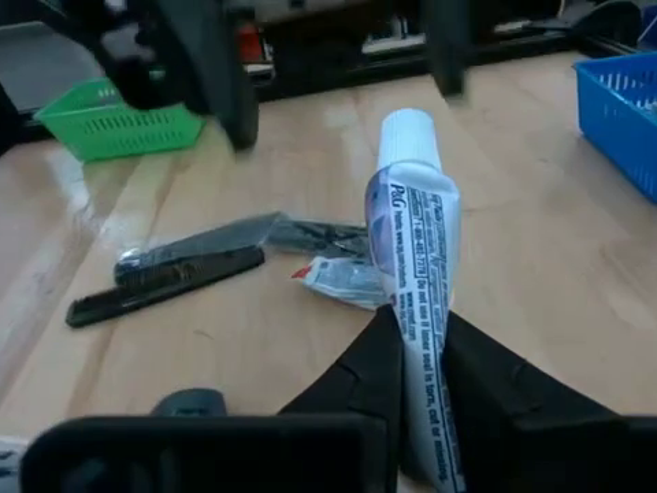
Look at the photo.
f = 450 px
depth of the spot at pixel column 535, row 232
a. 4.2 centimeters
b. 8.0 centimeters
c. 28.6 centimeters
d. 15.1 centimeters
c
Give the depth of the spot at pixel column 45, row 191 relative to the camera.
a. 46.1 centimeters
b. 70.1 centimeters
a
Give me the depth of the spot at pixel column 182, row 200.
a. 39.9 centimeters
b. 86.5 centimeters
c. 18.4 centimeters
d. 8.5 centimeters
a
